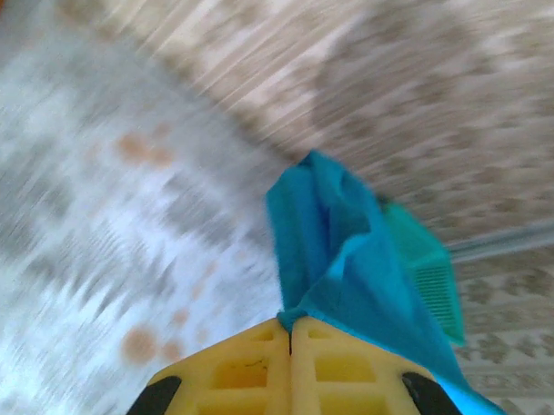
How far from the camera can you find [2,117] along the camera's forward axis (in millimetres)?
353

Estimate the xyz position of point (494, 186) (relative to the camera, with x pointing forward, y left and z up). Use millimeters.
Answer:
(741, -464, 45)

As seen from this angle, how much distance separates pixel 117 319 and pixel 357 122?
47.1 cm

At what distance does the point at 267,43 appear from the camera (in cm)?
49.7

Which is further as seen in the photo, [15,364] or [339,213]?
[15,364]

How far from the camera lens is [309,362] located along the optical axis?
0.224 ft

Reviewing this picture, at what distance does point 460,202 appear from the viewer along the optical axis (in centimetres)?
80.4

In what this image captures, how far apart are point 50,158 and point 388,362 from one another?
16.21 inches

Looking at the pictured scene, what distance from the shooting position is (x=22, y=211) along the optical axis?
34.1cm

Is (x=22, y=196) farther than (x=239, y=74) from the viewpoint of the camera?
No

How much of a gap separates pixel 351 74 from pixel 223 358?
530 millimetres

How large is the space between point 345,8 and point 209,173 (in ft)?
0.962

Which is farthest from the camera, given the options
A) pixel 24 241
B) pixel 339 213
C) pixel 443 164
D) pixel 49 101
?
pixel 443 164

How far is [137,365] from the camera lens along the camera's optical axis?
0.376m

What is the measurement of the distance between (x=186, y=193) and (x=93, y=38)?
0.765 feet

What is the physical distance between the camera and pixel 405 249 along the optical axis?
930 mm

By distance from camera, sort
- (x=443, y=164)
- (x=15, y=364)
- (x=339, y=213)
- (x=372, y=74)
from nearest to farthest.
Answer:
(x=339, y=213), (x=15, y=364), (x=372, y=74), (x=443, y=164)

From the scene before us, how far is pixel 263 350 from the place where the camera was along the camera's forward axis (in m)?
0.073

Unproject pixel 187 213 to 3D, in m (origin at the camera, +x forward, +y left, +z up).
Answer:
(0.487, 0.122, -0.008)

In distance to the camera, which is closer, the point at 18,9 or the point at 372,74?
the point at 18,9

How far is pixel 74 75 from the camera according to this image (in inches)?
16.62

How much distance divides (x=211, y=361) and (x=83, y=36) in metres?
0.508

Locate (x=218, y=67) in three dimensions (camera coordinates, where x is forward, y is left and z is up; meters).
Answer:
(0.538, 0.088, 0.213)
